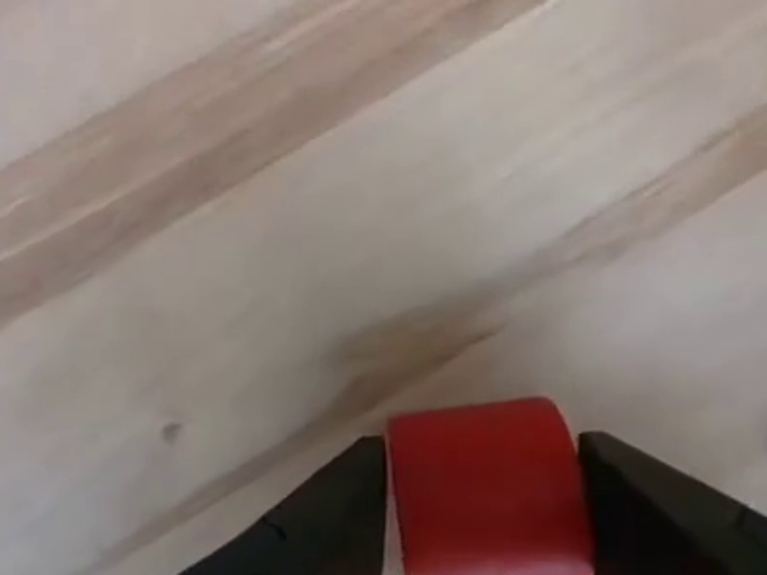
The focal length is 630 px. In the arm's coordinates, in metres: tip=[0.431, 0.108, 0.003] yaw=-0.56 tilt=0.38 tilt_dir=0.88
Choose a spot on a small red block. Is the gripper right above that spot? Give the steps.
Small red block: at (489, 510)
Where the gripper would land: (476, 460)
Gap right in the picture ≈ -0.001 m
Gap up in the picture ≈ -0.004 m
Picture right, in the arm's axes = (cos(yaw), sin(yaw)) = (cos(-0.56), sin(-0.56)) = (0.847, -0.531)
Picture up, in the arm's axes = (-sin(yaw), cos(yaw)) = (0.531, 0.847)
Move = gap right * picture right + gap up * picture up = -0.001 * (0.847, -0.531) + (-0.004) * (0.531, 0.847) = (-0.003, -0.003) m
New position = tip + move = (0.431, 0.108) + (-0.003, -0.003) = (0.428, 0.105) m
Length of the move = sqrt((-0.003)^2 + (-0.003)^2) = 0.004 m
Lined up (within 0.02 m)? 0.004 < 0.02, so yes
